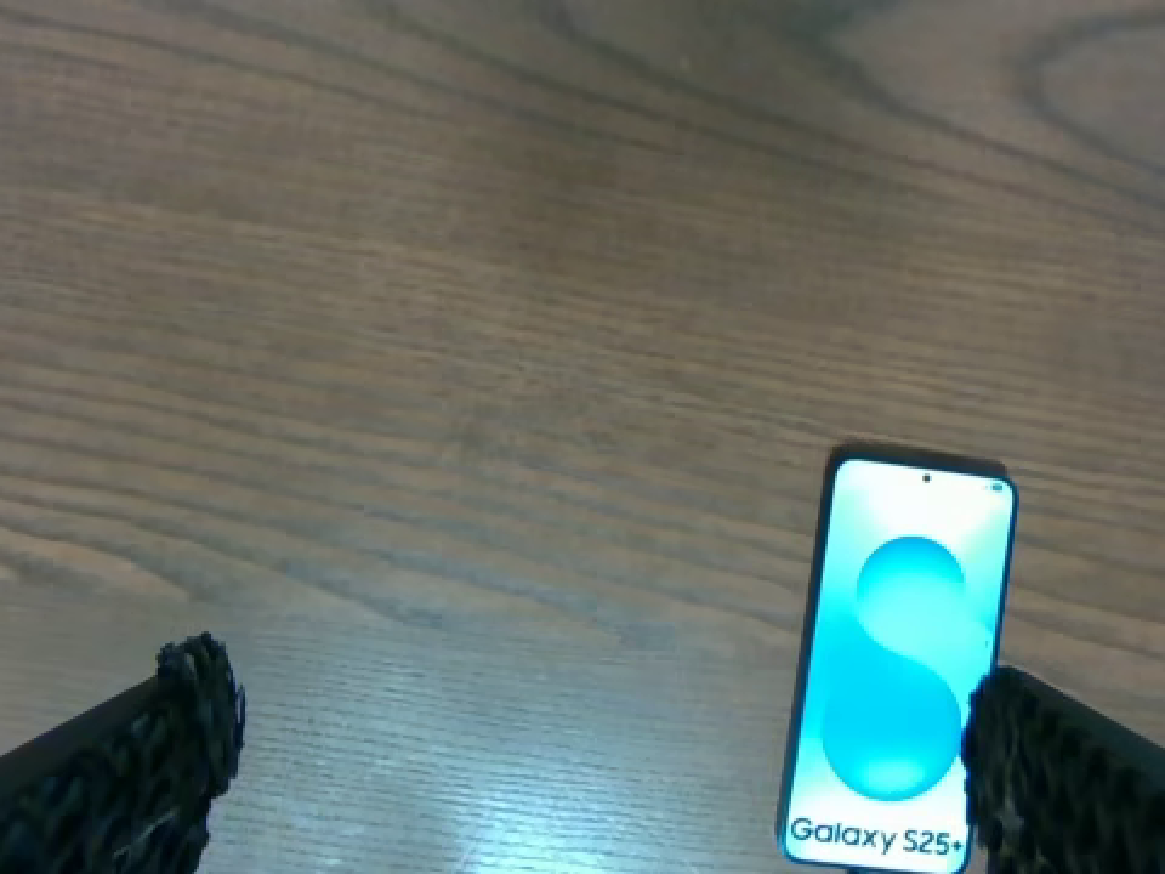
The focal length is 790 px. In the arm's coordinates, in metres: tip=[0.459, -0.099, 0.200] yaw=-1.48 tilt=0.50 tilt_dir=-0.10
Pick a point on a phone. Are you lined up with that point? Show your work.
Phone: pixel (918, 518)
Going straight down, the gripper lands at: (543, 547)
Offset right in the image ≈ 0.145 m
Offset up in the image ≈ 0.012 m
Image right, in the arm's axes = (cos(yaw), sin(yaw)) = (cos(-1.48), sin(-1.48)) = (0.091, -0.996)
Image up, in the arm's axes = (-sin(yaw), cos(yaw)) = (0.996, 0.091)
Move = offset right × image right + offset up × image up = 0.145 × (0.091, -0.996) + 0.012 × (0.996, 0.091) = (0.025, -0.143) m
New position = tip + move = (0.459, -0.099) + (0.025, -0.143) = (0.484, -0.242) m
Length of the move = √(0.025² + (-0.143)²) = 0.145 m
Lined up (within 0.02 m)? 0.145 ≥ 0.02, so no
